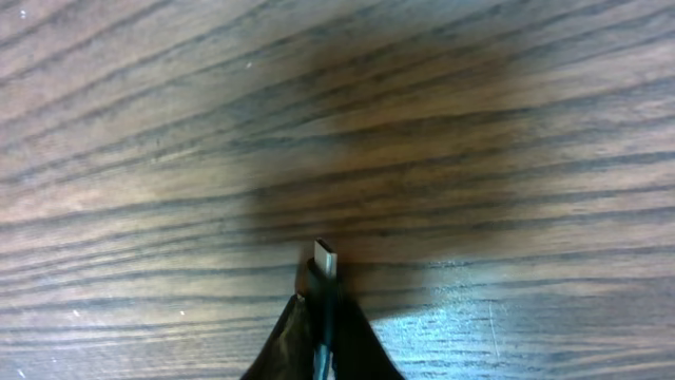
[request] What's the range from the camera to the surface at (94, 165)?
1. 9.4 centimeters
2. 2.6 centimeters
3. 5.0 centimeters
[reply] 1
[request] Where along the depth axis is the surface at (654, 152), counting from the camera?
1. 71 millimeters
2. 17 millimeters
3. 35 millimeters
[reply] 1
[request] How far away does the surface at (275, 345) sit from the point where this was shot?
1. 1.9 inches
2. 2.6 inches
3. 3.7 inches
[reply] 2
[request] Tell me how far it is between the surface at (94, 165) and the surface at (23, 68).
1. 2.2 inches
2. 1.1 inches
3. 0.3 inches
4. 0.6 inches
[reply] 2
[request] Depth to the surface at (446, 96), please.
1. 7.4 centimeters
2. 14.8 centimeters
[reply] 1
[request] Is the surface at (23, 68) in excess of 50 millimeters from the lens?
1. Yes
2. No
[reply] 1
